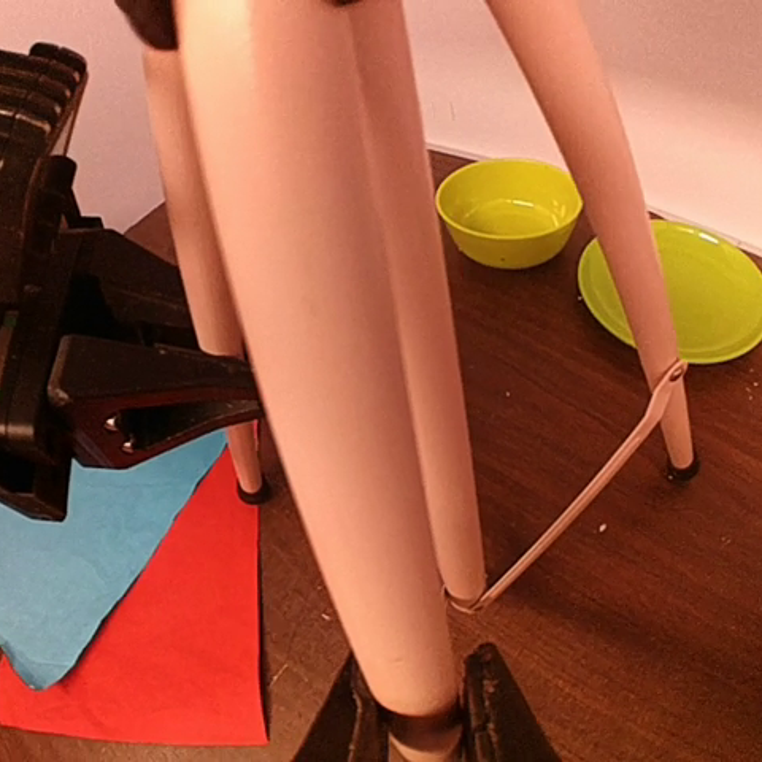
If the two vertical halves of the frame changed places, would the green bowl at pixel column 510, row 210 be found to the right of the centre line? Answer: no
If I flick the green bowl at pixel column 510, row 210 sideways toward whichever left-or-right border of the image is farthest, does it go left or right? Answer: left
